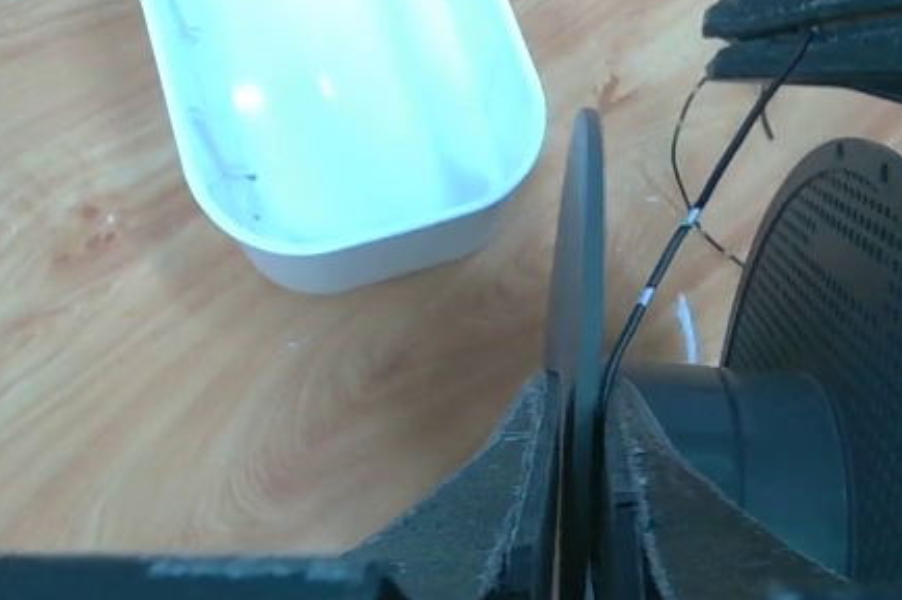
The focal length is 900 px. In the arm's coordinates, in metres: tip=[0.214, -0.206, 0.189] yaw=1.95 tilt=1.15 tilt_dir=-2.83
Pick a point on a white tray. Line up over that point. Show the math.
White tray: pixel (341, 55)
Going straight down, the gripper lands at: (501, 467)
Gap right in the picture ≈ -0.066 m
Gap up in the picture ≈ 0.150 m
Picture right, in the arm's axes = (cos(yaw), sin(yaw)) = (cos(1.95), sin(1.95)) = (-0.370, 0.929)
Picture up, in the arm's axes = (-sin(yaw), cos(yaw)) = (-0.929, -0.370)
Move = gap right × picture right + gap up × picture up = -0.066 × (-0.370, 0.929) + 0.150 × (-0.929, -0.370) = (-0.115, -0.117) m
Target = tip + move = (0.214, -0.206) + (-0.115, -0.117) = (0.099, -0.323) m
Distance to move = √((-0.115)² + (-0.117)²) = 0.164 m
Lined up before the move (within 0.02 m)? 0.164 ≥ 0.02, so no
